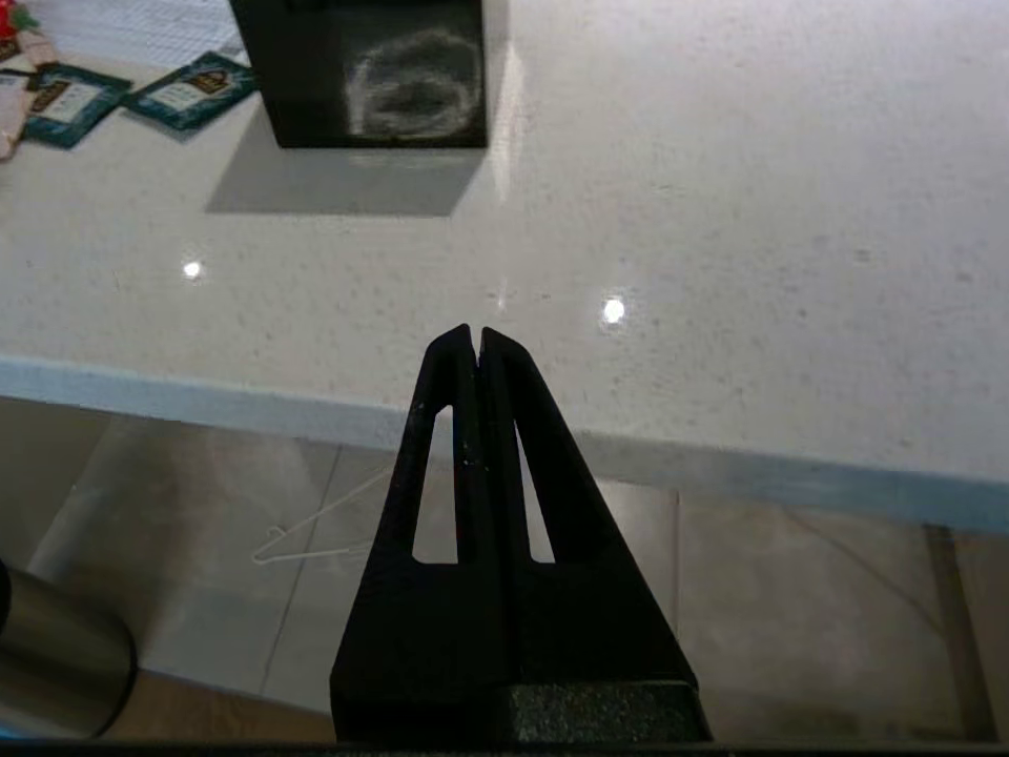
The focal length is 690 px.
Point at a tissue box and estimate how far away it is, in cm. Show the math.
Location: (367, 64)
Edge pixels: (255, 73), (486, 73)
Size in pixels = 486 - 255 = 231 px
True size ~ 11.5 cm
Depth = focal length * true size / size in pixels = 690 * 11.5 / 231 = 34.4 cm
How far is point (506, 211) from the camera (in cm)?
36.3
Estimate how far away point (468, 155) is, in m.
0.390
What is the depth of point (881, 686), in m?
0.929
